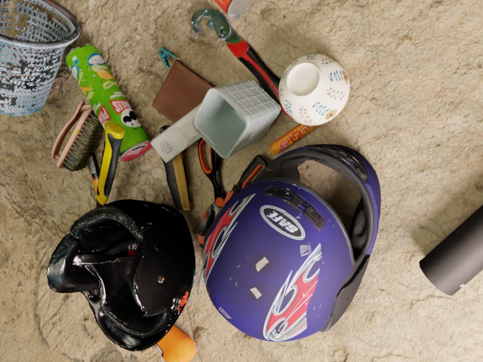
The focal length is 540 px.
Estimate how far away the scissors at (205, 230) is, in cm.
95.8
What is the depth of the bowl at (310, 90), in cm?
85.2
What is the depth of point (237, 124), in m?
0.858
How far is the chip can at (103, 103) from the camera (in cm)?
106.7
